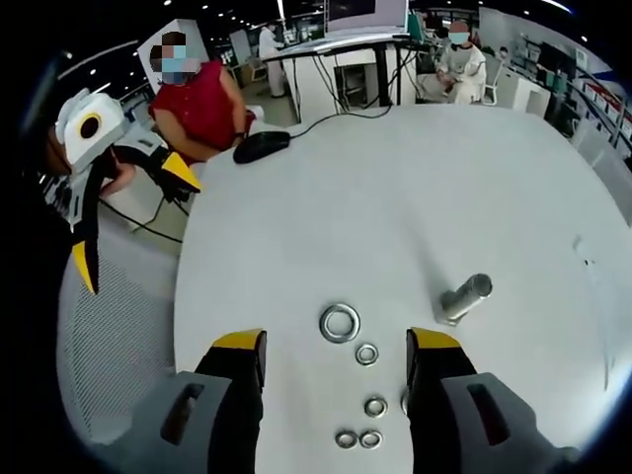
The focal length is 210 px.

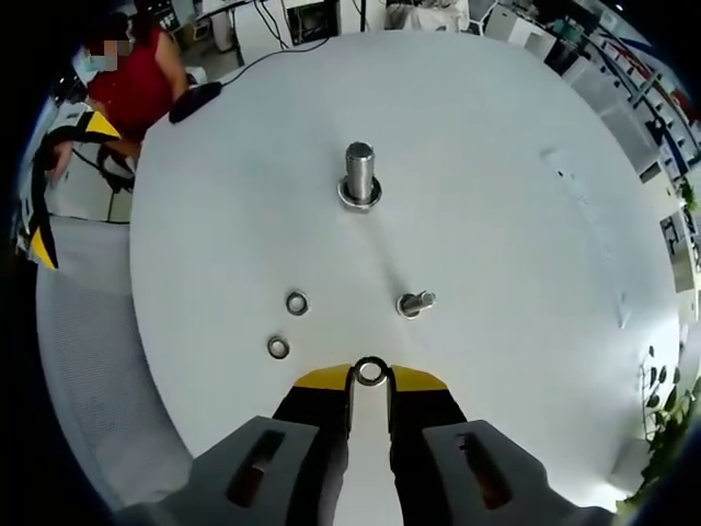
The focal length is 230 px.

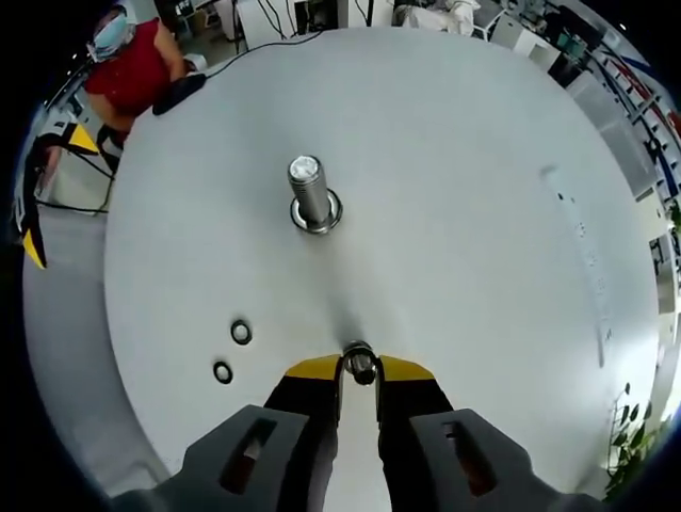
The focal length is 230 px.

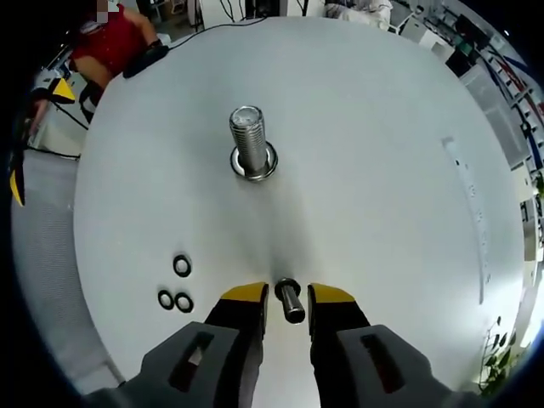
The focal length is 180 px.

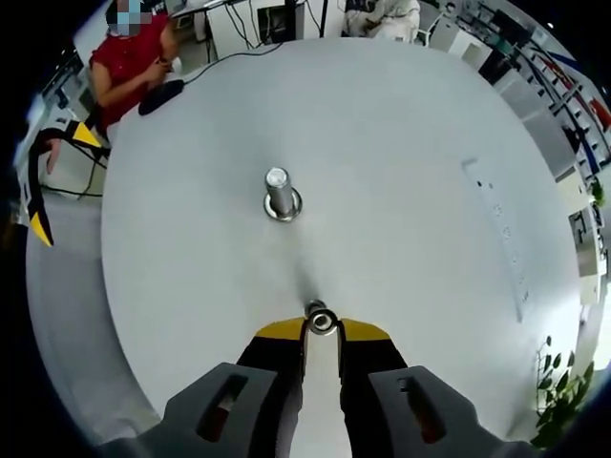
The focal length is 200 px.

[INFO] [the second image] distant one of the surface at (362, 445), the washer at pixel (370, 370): surface at (362, 445)
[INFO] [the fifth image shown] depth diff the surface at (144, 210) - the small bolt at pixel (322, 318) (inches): 3.0
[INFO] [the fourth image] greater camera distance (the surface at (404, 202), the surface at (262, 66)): surface at (262, 66)
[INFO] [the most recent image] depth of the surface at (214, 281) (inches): 7.3
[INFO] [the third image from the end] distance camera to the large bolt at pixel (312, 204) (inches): 5.2
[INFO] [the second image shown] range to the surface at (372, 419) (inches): 6.4
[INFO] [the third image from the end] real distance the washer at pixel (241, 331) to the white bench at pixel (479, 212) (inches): 8.7
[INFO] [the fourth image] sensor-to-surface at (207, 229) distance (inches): 5.5
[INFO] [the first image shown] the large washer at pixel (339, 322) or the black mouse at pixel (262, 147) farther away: black mouse
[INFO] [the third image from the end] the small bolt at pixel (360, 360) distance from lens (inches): 4.7
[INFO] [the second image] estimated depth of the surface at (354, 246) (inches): 7.7
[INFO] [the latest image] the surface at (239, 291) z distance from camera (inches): 7.3
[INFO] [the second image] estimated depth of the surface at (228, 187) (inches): 8.4
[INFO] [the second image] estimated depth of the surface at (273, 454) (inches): 1.9
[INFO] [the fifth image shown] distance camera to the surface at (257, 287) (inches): 7.4
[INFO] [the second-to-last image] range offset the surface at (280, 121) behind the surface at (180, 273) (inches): 1.3
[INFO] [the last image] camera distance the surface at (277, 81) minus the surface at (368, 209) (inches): 2.2
